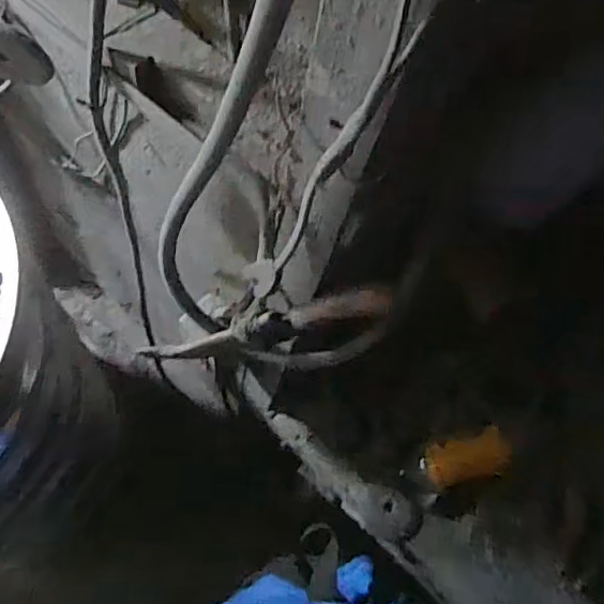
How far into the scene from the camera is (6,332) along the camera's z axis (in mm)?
615

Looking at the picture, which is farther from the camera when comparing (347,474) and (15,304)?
(347,474)

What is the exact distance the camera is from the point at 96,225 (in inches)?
44.45

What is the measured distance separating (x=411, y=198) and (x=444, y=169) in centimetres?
3.8

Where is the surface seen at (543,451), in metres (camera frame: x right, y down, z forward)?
(0.275, 0.165, 0.775)

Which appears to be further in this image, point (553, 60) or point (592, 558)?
point (592, 558)

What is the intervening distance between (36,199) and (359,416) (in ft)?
2.463

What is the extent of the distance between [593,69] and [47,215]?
1.074 m

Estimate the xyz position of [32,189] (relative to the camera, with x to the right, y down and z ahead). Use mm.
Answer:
(-519, -218, 1116)

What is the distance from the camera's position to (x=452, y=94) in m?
0.472

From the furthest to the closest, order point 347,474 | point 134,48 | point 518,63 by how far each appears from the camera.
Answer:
point 347,474 → point 518,63 → point 134,48

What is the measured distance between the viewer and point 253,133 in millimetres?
391

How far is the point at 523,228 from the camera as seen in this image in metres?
0.521

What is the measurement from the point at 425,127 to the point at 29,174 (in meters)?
0.846

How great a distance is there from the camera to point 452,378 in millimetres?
826

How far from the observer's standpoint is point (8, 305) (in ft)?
2.096

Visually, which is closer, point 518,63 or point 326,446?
point 518,63

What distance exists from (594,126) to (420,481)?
1.628 ft

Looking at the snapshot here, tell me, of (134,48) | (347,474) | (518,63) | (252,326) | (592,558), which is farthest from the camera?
(347,474)

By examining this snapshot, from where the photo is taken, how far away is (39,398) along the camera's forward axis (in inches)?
32.09

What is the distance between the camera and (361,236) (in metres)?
0.546

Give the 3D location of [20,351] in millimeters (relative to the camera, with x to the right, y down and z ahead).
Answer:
(-341, 59, 729)
